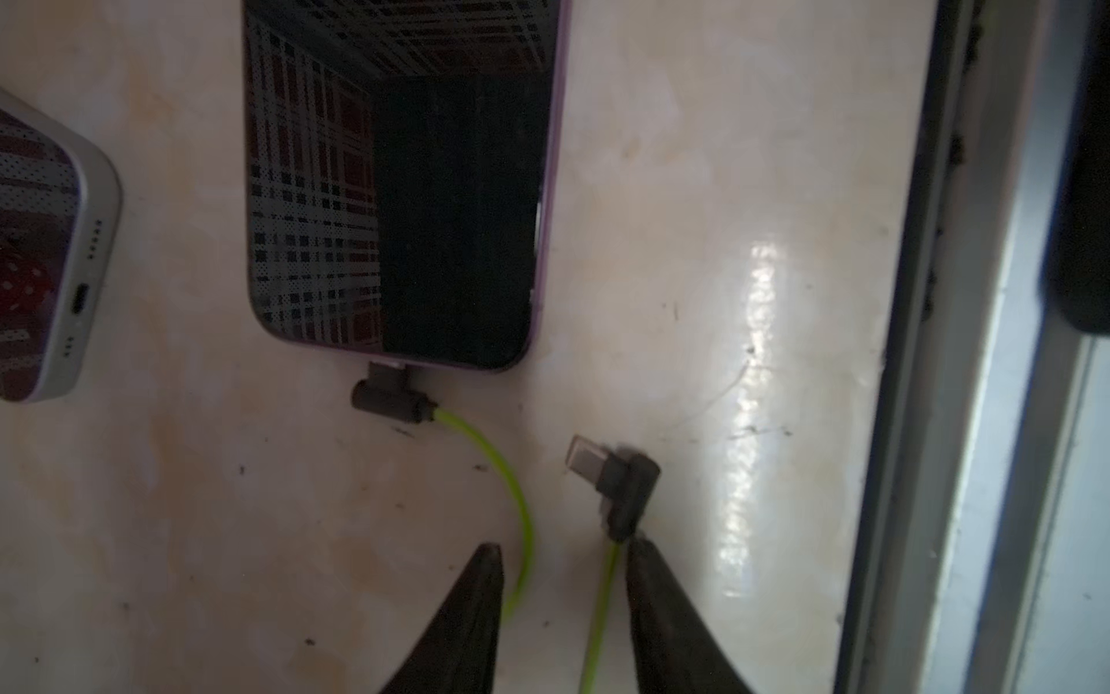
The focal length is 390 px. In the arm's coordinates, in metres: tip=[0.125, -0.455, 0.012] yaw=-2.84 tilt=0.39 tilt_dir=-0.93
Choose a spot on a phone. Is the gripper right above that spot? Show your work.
Phone: at (383, 270)
Spot straight below the gripper: (563, 552)
Gap right in the image ≈ -0.041 m
Gap up in the image ≈ 0.065 m
Image right, in the arm's axes = (cos(yaw), sin(yaw)) = (cos(-2.84), sin(-2.84)) = (-0.955, -0.297)
Image up, in the arm's axes = (-sin(yaw), cos(yaw)) = (0.297, -0.955)
Move = gap right * image right + gap up * image up = -0.041 * (-0.955, -0.297) + 0.065 * (0.297, -0.955) = (0.058, -0.050) m
Goal = tip + move = (0.125, -0.455) + (0.058, -0.050) = (0.183, -0.505) m
Distance to move = sqrt(0.058^2 + (-0.050)^2) = 0.077 m
Lined up (within 0.02 m)? 0.077 >= 0.02, so no
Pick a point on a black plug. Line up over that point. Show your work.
Black plug: at (383, 396)
Spot straight below the gripper: (563, 552)
Gap right in the image ≈ -0.044 m
Gap up in the image ≈ 0.038 m
Image right, in the arm's axes = (cos(yaw), sin(yaw)) = (cos(-2.84), sin(-2.84)) = (-0.955, -0.297)
Image up, in the arm's axes = (-sin(yaw), cos(yaw)) = (0.297, -0.955)
Move = gap right * image right + gap up * image up = -0.044 * (-0.955, -0.297) + 0.038 * (0.297, -0.955) = (0.053, -0.023) m
Goal = tip + move = (0.125, -0.455) + (0.053, -0.023) = (0.178, -0.478) m
Distance to move = sqrt(0.053^2 + (-0.023)^2) = 0.058 m
Lined up before moving (within 0.02 m)? 0.058 >= 0.02, so no
